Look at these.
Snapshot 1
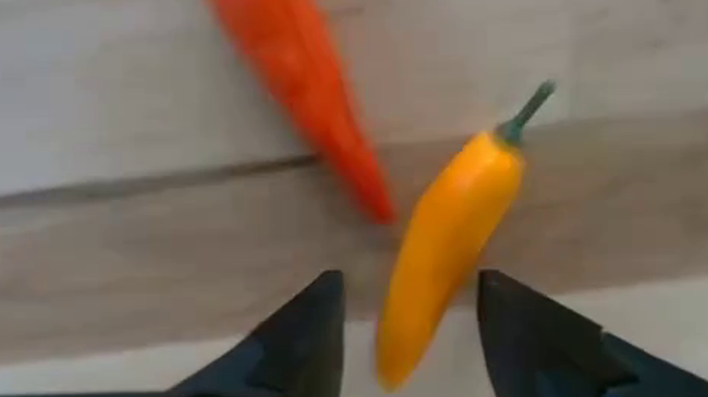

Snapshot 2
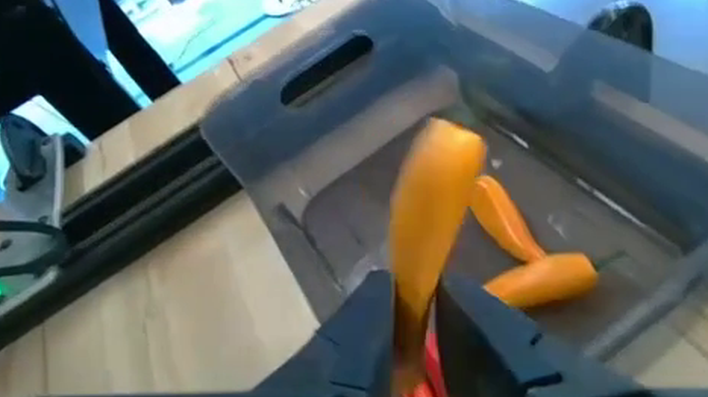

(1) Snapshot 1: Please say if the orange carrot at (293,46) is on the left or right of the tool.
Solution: left
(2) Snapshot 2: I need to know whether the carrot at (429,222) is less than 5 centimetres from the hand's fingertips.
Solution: yep
